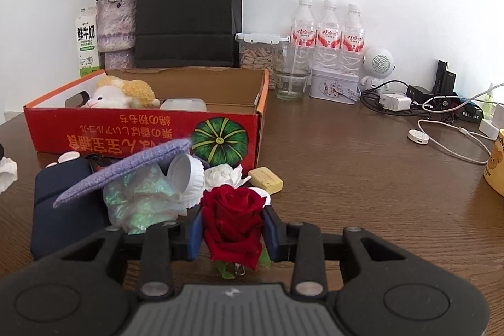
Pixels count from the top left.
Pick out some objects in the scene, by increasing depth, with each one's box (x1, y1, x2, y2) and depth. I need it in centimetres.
purple cloth: [53, 139, 191, 208]; 14.8 cm
dark blue case: [30, 158, 110, 260]; 15.8 cm
iridescent plastic bag: [103, 164, 187, 234]; 17.6 cm
red cardboard box: [24, 67, 269, 171]; 25.4 cm
yellow sponge: [248, 167, 283, 195]; 25.7 cm
plush toy: [83, 85, 132, 109]; 33.3 cm
plush toy: [97, 76, 160, 108]; 40.2 cm
glass cup: [273, 44, 314, 100]; 53.2 cm
plastic water bottle: [341, 4, 364, 71]; 54.6 cm

